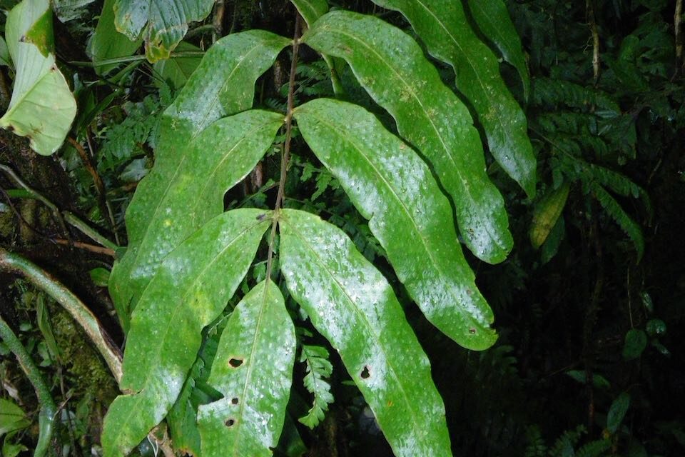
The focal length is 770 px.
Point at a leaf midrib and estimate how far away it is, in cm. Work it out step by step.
Pixel: (404, 209)
Opposite edges: (321, 118), (481, 325)
Apparent span = sqrt((481 - 321)^2 + (325 - 118)^2) = 262 px
Actual span: about 15.0 cm
Distance = focal length * actual span / apparent span = 770 * 15.0 / 262 = 44.1 cm
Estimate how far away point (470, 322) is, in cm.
44.2
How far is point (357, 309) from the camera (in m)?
0.430
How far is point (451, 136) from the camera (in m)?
0.464
